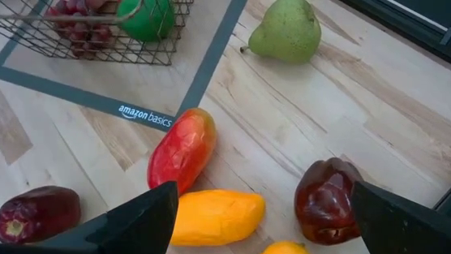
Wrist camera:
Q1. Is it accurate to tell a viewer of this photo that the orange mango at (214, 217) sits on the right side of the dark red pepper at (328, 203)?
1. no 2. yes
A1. 1. no

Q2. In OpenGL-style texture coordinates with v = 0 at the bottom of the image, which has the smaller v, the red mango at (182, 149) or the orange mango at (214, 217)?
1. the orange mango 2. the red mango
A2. 1. the orange mango

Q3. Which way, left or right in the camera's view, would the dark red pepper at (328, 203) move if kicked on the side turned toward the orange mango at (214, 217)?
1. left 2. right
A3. 2. right

